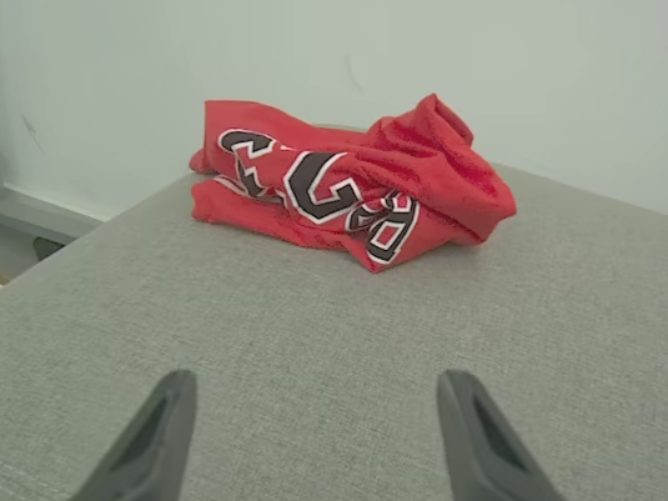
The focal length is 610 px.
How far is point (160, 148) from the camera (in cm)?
79.5
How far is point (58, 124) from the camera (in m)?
0.829
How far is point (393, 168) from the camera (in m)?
0.332
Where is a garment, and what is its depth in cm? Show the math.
Location: (347, 183)
Endpoints: (193, 188), (504, 180)
Size in pixels = √((504 − 193)² + (188 − 180)²) = 311 px
Real size ≈ 18.0 cm
Depth = focal length × real size ÷ size in pixels = 610 × 18.0 ÷ 311 = 35.3 cm
